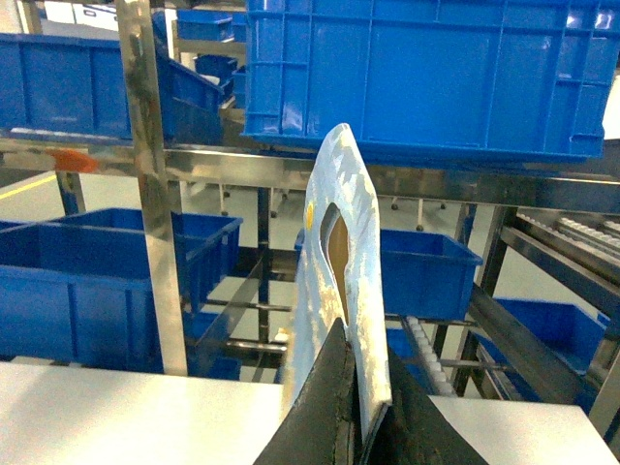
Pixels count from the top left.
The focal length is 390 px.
Q1. What's the distance from my viewpoint to the table at (116, 418)? Reply in plain English.
A1. 20 inches.

Q2. Does the spot at pixel (602, 418) or the spot at pixel (74, 211) sit farther from the camera? Reply in plain English.
A2. The spot at pixel (74, 211) sits farther back.

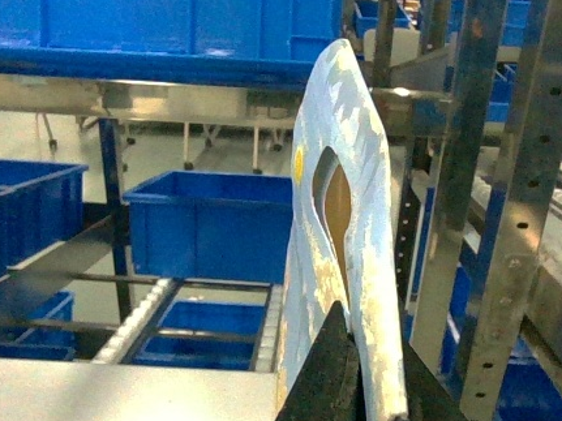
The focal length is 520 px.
Q3. What's the distance from my viewpoint to the spot at pixel (553, 125)? Reply in plain English.
A3. 20 inches.

Q4. Does the spot at pixel (163, 252) or the spot at pixel (222, 80) sit farther from the camera? Reply in plain English.
A4. The spot at pixel (163, 252) sits farther back.

